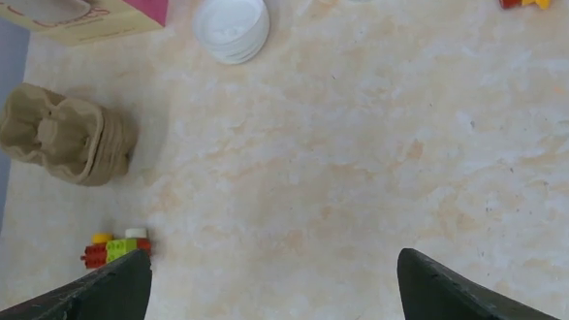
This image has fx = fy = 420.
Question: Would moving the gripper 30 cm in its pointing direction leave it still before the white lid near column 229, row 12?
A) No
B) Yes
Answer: B

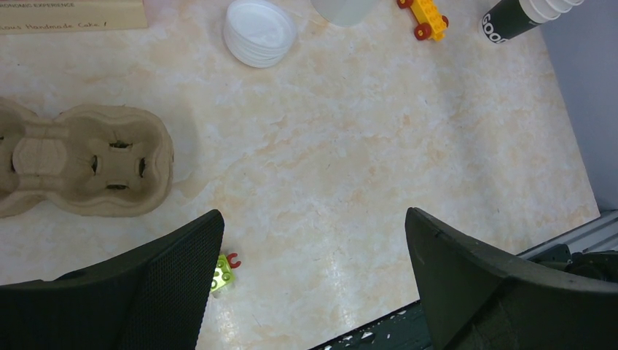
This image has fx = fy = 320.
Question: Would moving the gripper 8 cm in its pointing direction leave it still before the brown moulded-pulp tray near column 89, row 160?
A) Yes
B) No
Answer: A

